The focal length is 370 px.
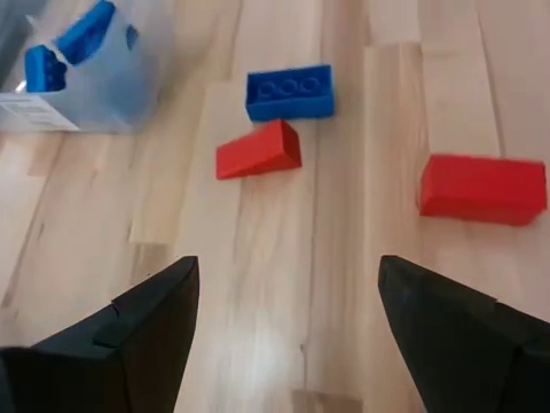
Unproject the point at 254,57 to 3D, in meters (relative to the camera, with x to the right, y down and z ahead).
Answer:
(-0.018, -0.130, 0.324)

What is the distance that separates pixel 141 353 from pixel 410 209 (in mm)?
216

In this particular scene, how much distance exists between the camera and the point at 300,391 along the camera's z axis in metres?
0.21

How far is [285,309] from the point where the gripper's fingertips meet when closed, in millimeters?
131

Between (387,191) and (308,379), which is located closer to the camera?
(308,379)

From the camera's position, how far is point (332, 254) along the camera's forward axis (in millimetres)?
243

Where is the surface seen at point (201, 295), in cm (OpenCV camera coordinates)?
(-5.0, 5.9, 24.5)

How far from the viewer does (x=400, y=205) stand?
0.25m

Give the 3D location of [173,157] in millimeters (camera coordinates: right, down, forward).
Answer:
(-82, -39, 295)

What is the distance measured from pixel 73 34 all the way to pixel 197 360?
0.29 m

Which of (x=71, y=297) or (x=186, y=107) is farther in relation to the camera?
(x=186, y=107)

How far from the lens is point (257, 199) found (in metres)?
0.27

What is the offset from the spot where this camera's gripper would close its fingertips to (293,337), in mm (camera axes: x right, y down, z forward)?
(7, 60, 116)

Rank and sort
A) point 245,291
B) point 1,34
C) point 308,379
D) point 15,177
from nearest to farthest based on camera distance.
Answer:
point 308,379 → point 245,291 → point 15,177 → point 1,34

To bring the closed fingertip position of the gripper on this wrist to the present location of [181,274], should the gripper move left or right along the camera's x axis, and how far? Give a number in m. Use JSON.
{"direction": "left", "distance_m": 0.027}

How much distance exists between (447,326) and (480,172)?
170 mm

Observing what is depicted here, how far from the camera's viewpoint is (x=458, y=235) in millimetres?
235

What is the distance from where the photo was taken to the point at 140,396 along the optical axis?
65mm

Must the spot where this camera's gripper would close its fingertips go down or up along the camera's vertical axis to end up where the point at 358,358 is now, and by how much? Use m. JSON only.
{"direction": "down", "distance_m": 0.068}

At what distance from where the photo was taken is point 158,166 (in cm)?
29.3

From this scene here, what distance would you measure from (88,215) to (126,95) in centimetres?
9.9

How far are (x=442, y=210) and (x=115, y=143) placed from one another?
0.26 m

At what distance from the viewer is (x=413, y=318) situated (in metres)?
0.09

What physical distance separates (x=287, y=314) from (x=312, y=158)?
11.3 cm

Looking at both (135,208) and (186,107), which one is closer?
(135,208)

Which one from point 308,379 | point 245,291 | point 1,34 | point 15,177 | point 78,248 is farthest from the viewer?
point 1,34

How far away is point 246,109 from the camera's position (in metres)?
0.28
